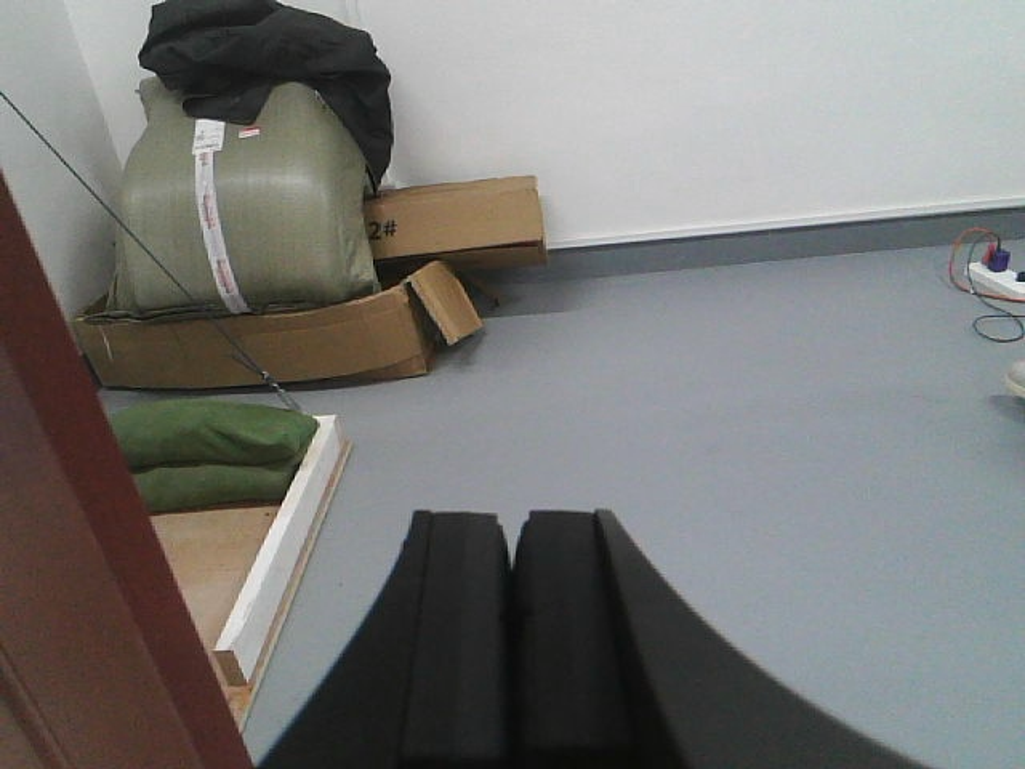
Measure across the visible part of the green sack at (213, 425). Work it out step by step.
Real size: about 13.6 cm
Edges: (212, 399), (215, 463)
Size in the image = sqrt((215 - 212)^2 + (463 - 399)^2) = 64 px
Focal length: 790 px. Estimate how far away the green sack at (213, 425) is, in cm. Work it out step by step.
Depth = focal length * real size / size in the image = 790 * 13.6 / 64 = 167.9 cm
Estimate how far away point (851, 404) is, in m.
1.736
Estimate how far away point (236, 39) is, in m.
1.941
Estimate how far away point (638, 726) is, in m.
0.087
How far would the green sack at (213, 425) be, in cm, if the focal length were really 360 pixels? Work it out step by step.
Depth = focal length * real size / size in the image = 360 * 13.6 / 64 = 76.5 cm
